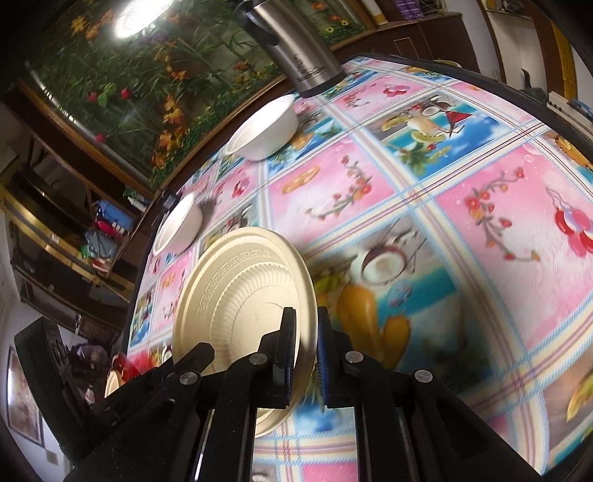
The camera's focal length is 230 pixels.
(1) Which object, the spot at pixel [460, 139] or the spot at pixel [335, 137], has more distance to the camera?
Solution: spot at pixel [335, 137]
(2) Farther one, the spot at pixel [475, 267] or the spot at pixel [216, 296]?
Solution: spot at pixel [216, 296]
(3) From the spot at pixel [216, 296], how far is the spot at pixel [130, 287] in centimetres? Round it.
Solution: 235
(4) Tell me which of the spot at pixel [268, 449] and the spot at pixel [130, 287] sits nearer to the lens.
Solution: spot at pixel [268, 449]
